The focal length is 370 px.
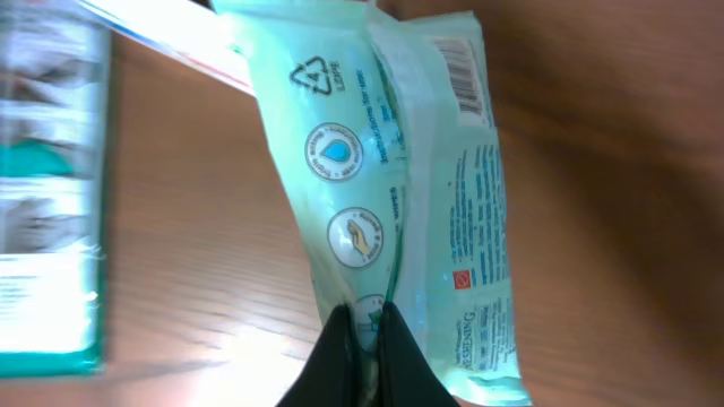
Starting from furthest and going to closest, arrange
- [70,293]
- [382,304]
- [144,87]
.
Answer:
[144,87] → [70,293] → [382,304]

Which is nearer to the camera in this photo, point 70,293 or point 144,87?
point 70,293

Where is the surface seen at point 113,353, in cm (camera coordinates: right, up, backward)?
(-16.3, -10.1, -24.2)

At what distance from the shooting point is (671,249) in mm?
262

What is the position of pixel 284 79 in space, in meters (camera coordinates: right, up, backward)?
(-0.019, 0.031, -0.094)

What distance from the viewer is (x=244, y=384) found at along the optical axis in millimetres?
244

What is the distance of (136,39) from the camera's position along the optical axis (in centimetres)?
25.1

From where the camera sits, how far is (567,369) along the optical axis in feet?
0.83

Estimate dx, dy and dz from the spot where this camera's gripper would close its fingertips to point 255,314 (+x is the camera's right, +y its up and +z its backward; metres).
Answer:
(-0.070, -0.042, -0.152)

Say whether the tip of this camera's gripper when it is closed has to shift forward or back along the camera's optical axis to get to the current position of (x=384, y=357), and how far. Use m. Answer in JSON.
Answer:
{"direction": "back", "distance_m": 0.026}

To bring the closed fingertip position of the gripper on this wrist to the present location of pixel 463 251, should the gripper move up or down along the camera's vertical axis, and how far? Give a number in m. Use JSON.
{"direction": "up", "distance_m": 0.018}

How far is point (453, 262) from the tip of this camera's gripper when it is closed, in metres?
0.04

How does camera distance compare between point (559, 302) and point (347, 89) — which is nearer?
point (347, 89)

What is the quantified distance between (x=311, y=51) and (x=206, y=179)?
18.2 cm

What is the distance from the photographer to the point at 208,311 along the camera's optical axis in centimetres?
24.6

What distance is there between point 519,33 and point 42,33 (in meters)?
0.33

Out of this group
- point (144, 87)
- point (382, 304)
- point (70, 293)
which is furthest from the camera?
point (144, 87)

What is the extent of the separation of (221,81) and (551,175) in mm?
243

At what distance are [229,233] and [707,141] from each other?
1.155 ft

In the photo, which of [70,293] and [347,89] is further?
[70,293]

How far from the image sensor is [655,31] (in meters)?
0.27

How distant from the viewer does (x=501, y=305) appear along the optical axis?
127mm

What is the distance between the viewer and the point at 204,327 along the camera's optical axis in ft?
0.81

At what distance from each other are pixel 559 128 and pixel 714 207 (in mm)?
128

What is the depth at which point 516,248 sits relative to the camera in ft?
0.85

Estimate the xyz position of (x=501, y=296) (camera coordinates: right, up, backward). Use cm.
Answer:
(5.0, -3.3, -12.7)

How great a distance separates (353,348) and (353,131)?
5.2cm
